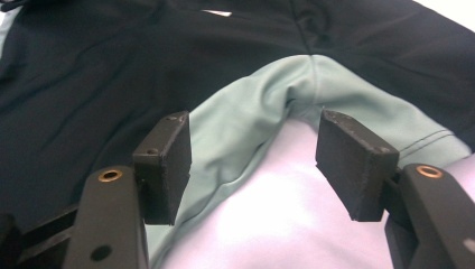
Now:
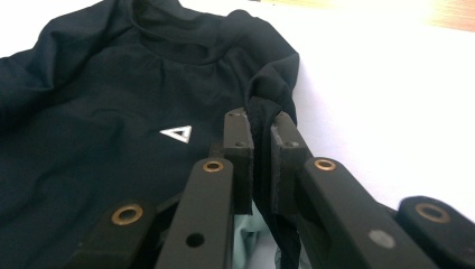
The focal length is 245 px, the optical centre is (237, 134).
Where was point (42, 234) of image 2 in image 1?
[79, 96]
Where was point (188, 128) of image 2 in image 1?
[229, 12]
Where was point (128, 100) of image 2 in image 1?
out of view
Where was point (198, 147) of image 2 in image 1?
[238, 20]
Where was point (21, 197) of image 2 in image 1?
[63, 67]
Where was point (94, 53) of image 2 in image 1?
out of view
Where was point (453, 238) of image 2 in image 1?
on the gripper
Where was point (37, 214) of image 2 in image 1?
[76, 80]
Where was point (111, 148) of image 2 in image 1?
[151, 20]
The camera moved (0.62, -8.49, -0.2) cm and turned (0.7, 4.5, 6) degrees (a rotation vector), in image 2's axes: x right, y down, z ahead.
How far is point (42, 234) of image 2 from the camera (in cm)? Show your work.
Same point in image 1: (79, 96)
Lens distortion: small
With the camera's turn undone = (79, 96) rotated by (-0.7, -4.5, -6) degrees = (47, 116)
Parallax in y = 116 - 234 = -118 px
Pixels from centre = 116 - 134 = -18 px
Depth = (focal length * move down - pixels from centre * move ahead) / parallax = (245 * (-8.49) - (-18) * (-0.2)) / (-118) = (-2080.05 - 3.6) / (-118) = -2083.65 / (-118) = 17.7 cm
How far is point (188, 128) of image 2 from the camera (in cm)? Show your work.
Same point in image 1: (229, 12)
Lens distortion: small
With the camera's turn undone = (229, 12) rotated by (-0.7, -4.5, -6) degrees = (197, 17)
Parallax in y = 17 - 128 = -111 px
Pixels from centre = 17 - 134 = -117 px
Depth = (focal length * move down - pixels from centre * move ahead) / parallax = (245 * (-8.49) - (-117) * (-0.2)) / (-111) = (-2080.05 - 23.4) / (-111) = -2103.45 / (-111) = 18.9 cm
